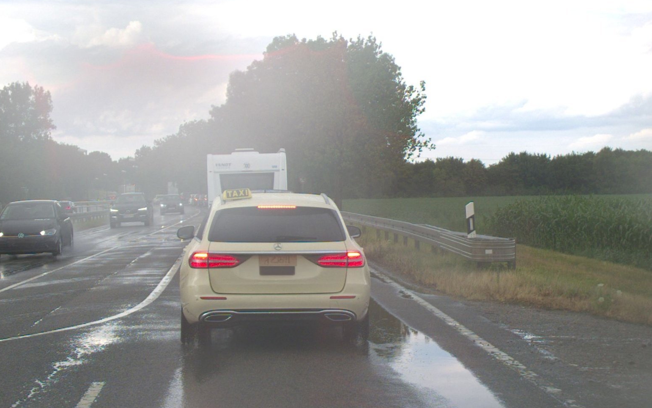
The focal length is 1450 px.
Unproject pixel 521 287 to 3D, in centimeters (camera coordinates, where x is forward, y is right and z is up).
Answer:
(1972, 265, -112)

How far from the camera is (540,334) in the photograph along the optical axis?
1518 centimetres

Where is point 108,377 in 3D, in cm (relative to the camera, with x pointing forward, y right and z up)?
(1169, -176, -140)

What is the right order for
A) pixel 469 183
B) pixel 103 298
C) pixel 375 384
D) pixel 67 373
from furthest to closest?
pixel 469 183 > pixel 103 298 > pixel 67 373 > pixel 375 384

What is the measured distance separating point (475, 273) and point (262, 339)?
377 inches

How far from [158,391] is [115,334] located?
15.0 feet

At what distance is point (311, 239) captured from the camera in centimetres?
1320

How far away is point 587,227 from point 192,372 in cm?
3570

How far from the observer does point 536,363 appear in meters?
12.7

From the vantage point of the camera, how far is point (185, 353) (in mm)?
13393

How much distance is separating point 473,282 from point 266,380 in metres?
9.84

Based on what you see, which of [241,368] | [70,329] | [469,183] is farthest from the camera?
[469,183]

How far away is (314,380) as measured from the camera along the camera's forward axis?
11.9 m

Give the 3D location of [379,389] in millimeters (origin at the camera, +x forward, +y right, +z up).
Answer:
(11054, 404, -1402)

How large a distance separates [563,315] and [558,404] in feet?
24.7

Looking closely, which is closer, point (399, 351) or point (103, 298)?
point (399, 351)

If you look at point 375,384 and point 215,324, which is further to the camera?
point 215,324

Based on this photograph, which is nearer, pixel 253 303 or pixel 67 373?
pixel 67 373

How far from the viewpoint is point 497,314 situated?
17300mm

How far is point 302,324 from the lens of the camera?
42.7 feet

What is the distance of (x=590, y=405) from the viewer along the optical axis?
10.2 metres

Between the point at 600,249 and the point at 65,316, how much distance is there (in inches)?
1116

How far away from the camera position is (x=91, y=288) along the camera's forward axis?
899 inches
